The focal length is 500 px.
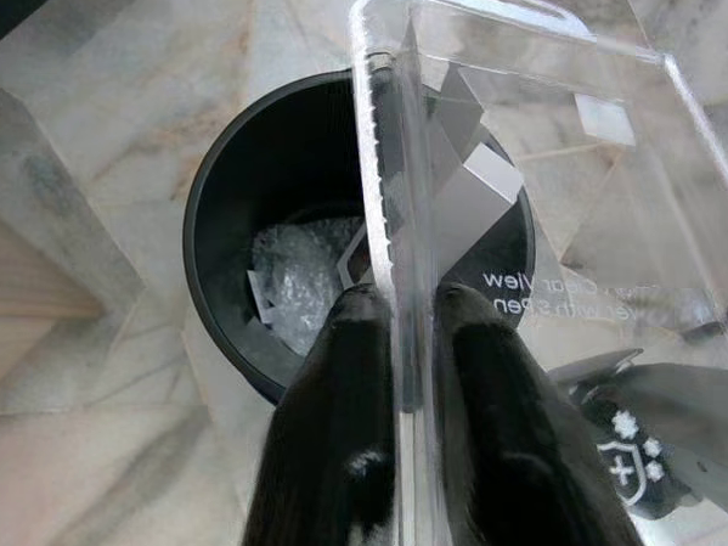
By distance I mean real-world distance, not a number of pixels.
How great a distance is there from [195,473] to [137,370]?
0.502 ft

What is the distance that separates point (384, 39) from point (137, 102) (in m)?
0.68

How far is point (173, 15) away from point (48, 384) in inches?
21.47

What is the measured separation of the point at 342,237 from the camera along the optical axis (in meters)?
0.64

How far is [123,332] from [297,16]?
0.53 metres

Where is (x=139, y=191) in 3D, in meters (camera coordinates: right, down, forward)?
(-0.309, -0.112, 0.675)

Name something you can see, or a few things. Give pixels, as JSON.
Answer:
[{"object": "bin", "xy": [236, 189]}]

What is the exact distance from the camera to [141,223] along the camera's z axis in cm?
66.9

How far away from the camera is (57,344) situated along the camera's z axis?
633 millimetres

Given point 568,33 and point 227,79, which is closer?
point 568,33

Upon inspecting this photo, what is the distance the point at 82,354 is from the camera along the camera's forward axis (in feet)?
2.08

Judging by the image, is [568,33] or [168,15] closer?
[568,33]

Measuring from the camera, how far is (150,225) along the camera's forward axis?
2.197 ft

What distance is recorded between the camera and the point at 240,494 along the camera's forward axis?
0.64 metres

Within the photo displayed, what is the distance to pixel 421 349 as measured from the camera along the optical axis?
9.4 cm

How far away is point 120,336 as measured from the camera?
644 millimetres

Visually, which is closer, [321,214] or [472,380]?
[472,380]

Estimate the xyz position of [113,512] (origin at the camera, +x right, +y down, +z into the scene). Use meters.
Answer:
(-0.314, 0.301, 0.619)
